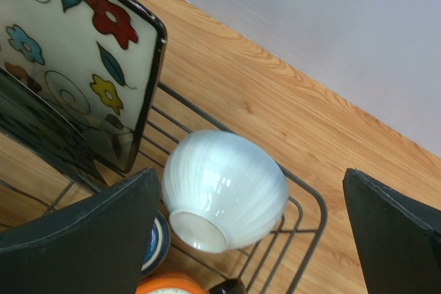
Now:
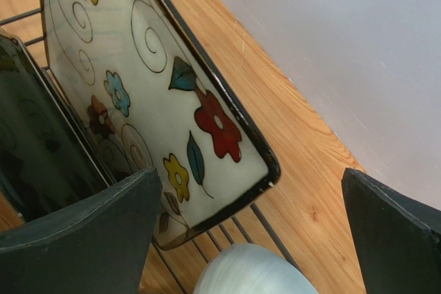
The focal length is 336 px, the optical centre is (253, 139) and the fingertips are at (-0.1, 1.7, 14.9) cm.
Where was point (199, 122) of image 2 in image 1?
[99, 28]
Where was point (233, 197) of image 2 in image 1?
[147, 73]
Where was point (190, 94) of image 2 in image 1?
[81, 5]
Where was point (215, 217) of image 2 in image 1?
[145, 103]
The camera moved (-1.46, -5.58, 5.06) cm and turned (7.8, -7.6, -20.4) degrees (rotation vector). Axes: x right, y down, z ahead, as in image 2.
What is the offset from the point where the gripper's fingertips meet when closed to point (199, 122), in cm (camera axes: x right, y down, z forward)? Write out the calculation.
Same point in image 1: (99, 28)
Lens distortion: small
With the camera's turn undone = (99, 28) rotated by (-7.8, 7.6, 20.4) degrees = (190, 45)
Parallax in y = 45 - 122 = -77 px
Pixels from centre = 45 - 139 = -94 px
Depth = (focal length * move down - pixels from centre * move ahead) / parallax = (336 * (-5.58) - (-94) * 5.06) / (-77) = (-1874.88 - (-475.64)) / (-77) = -1399.24 / (-77) = 18.2 cm
Right of the camera = (x - centre x) * depth / focal length = (199 - 253) * 18.2 / 336 = -2.9 cm
Down from the camera = (y - centre y) * depth / focal length = (122 - 139) * 18.2 / 336 = -0.9 cm
Offset = (right, down, depth) - fingertips = (-2.9, -0.9, 18.2) - (-0.1, 1.7, 14.9) = (-2.8, -2.6, 3.3) cm
Between the fingers? no
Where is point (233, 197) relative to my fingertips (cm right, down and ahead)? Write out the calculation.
Same point in image 1: (147, 73)
Lens distortion: small
With the camera's turn undone = (147, 73) rotated by (-7.8, 7.6, 20.4) degrees = (215, 96)
Parallax in y = 96 - 197 = -101 px
Pixels from centre = 96 - 139 = -43 px
Depth = (focal length * move down - pixels from centre * move ahead) / parallax = (336 * (-5.58) - (-43) * 5.06) / (-101) = (-1874.88 - (-217.58)) / (-101) = -1657.3 / (-101) = 16.4 cm
Right of the camera = (x - centre x) * depth / focal length = (233 - 253) * 16.4 / 336 = -1.0 cm
Down from the camera = (y - centre y) * depth / focal length = (197 - 139) * 16.4 / 336 = 2.8 cm
Offset = (right, down, depth) - fingertips = (-1.0, 2.8, 16.4) - (-0.1, 1.7, 14.9) = (-0.9, 1.1, 1.5) cm
Between the fingers? maybe
